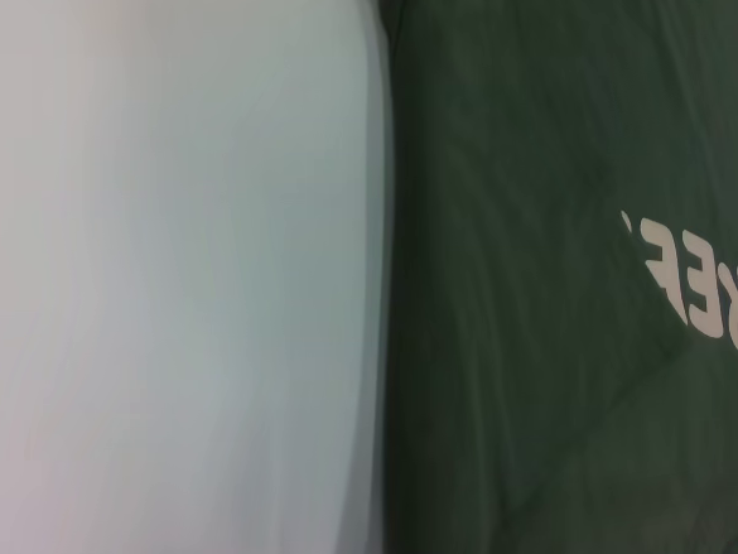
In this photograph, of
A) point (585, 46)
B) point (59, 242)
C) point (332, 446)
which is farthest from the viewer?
point (585, 46)

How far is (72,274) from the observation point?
18.3 centimetres

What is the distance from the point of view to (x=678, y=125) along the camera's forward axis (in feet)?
1.382

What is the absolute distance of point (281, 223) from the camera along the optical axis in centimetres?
22.9

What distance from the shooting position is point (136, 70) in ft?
0.681

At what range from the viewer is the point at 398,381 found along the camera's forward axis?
0.805 ft

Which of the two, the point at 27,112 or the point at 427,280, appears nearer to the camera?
the point at 27,112

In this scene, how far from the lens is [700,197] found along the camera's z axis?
0.420 m

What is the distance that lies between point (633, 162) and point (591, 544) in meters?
0.184

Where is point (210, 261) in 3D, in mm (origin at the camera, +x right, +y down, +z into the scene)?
(-43, -4, 209)

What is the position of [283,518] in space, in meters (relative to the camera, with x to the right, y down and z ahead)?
(-0.023, 0.065, 0.208)

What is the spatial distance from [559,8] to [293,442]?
25.1 cm

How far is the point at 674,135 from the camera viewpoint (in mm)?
415

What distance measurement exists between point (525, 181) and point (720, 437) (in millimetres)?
171

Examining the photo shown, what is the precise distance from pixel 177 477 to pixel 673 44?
0.377 meters

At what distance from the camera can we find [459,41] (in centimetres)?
30.5

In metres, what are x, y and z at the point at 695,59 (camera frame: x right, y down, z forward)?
(0.190, -0.127, 0.457)

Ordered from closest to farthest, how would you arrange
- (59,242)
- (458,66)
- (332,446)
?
(59,242)
(332,446)
(458,66)

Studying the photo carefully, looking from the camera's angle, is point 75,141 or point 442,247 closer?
point 75,141

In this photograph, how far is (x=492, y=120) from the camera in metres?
0.307

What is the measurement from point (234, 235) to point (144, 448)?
0.209 ft

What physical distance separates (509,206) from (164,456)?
0.558 ft

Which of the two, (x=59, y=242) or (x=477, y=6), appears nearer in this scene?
(x=59, y=242)
